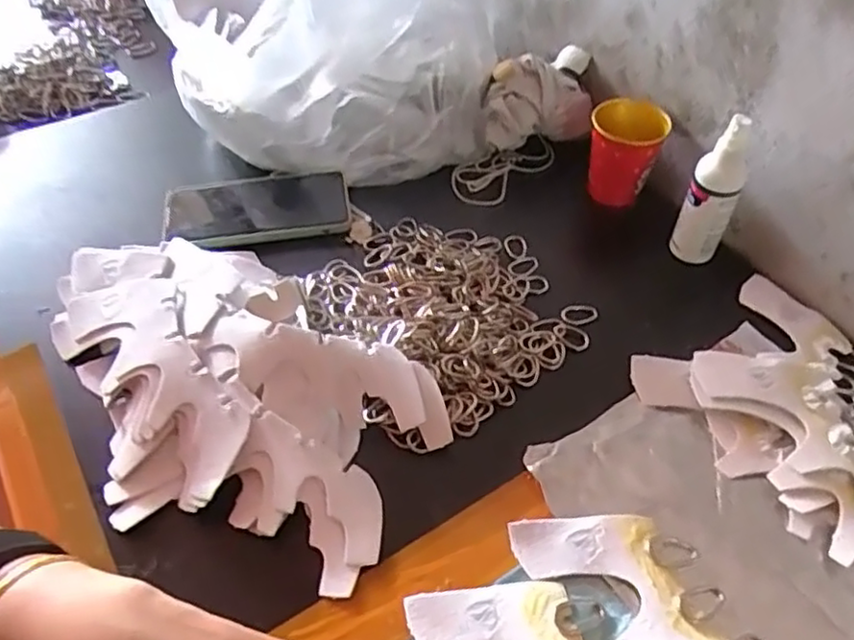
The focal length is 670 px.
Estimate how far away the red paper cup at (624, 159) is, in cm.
62.8
